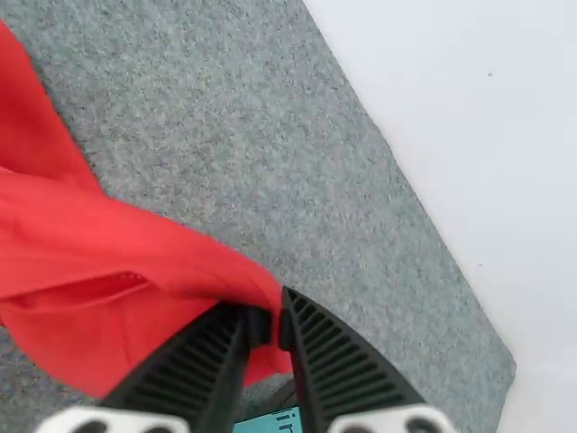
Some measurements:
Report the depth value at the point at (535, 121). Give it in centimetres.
39.1 centimetres
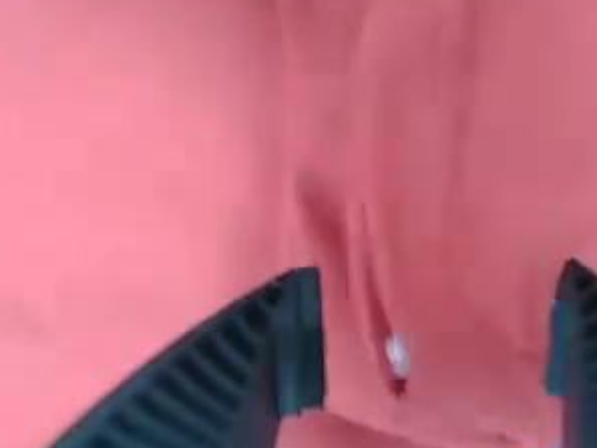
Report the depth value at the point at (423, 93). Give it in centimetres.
16.2 centimetres
